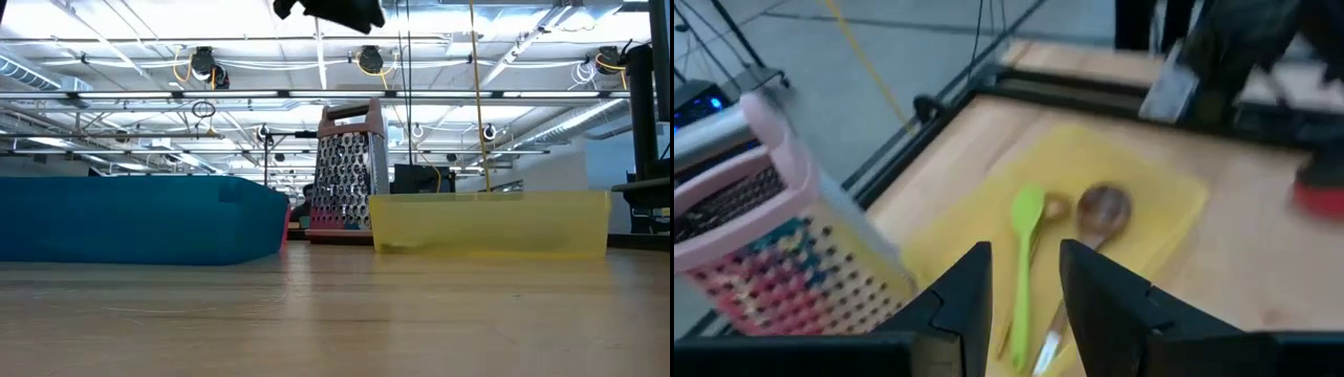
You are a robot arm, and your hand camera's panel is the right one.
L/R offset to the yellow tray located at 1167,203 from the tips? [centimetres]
Approximately 19.0 centimetres right.
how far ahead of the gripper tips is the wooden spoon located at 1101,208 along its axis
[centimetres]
27.5 centimetres in the pointing direction.
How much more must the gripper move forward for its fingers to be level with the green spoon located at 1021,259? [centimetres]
About 25.3 centimetres along the axis.
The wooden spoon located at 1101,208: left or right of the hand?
Pretty sure it's right.
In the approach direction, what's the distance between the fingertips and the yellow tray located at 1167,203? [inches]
Around 11.3 inches to go.
